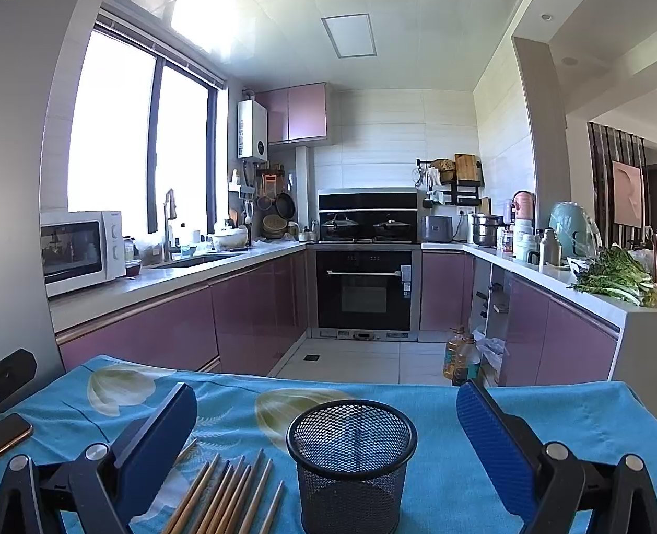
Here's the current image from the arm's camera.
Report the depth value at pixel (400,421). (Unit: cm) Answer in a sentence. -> Pixel (400,421) sits 21 cm from the camera.
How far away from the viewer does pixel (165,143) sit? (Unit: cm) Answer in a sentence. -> The distance from the camera to pixel (165,143) is 183 cm.
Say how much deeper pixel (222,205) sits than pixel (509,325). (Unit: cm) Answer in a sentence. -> Compared with pixel (509,325), pixel (222,205) is farther from the lens by 114 cm.
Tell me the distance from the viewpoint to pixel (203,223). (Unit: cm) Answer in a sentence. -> The camera sees pixel (203,223) at a depth of 240 cm.
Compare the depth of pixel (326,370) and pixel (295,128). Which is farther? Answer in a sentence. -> Between pixel (326,370) and pixel (295,128), the one lying at greater depth is pixel (295,128).
